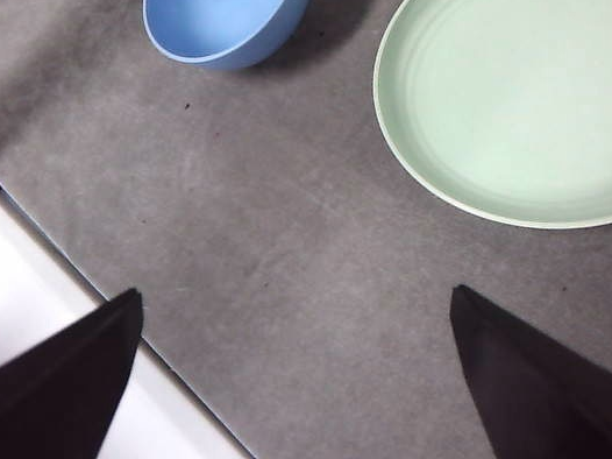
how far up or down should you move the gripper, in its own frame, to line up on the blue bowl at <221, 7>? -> Move 45 mm up.
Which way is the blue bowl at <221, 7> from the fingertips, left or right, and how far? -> For the blue bowl at <221, 7>: 63 mm left.
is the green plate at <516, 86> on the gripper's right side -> yes
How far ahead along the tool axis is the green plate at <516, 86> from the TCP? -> Still 223 mm.
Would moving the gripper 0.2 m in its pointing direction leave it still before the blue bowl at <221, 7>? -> yes
